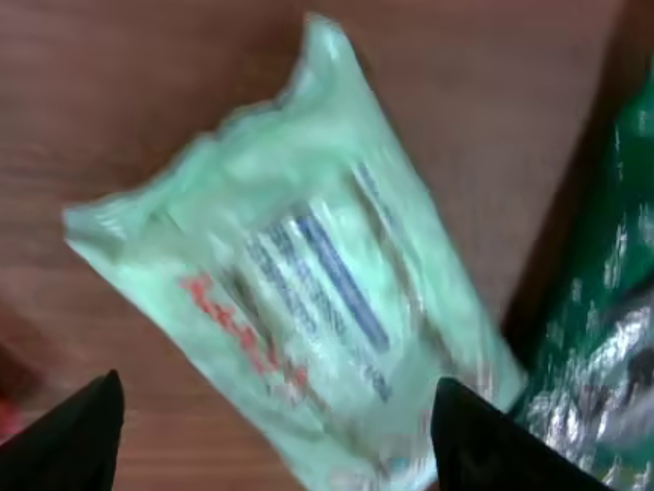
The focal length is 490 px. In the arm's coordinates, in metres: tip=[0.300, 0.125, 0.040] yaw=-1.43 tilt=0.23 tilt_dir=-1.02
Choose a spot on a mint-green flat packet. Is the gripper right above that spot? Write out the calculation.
Mint-green flat packet: at (298, 283)
Where the gripper would land: (254, 325)
Error right in the image ≈ 0.011 m
Error up in the image ≈ 0.011 m
Image right, in the arm's axes = (cos(yaw), sin(yaw)) = (cos(-1.43), sin(-1.43)) = (0.140, -0.990)
Image up, in the arm's axes = (-sin(yaw), cos(yaw)) = (0.990, 0.140)
Move = error right × image right + error up × image up = 0.011 × (0.140, -0.990) + 0.011 × (0.990, 0.140) = (0.012, -0.009) m
New position = tip + move = (0.300, 0.125) + (0.012, -0.009) = (0.312, 0.116) m
Distance to move = √(0.012² + (-0.009)²) = 0.015 m
Lined up (within 0.02 m)? 0.015 < 0.02, so yes
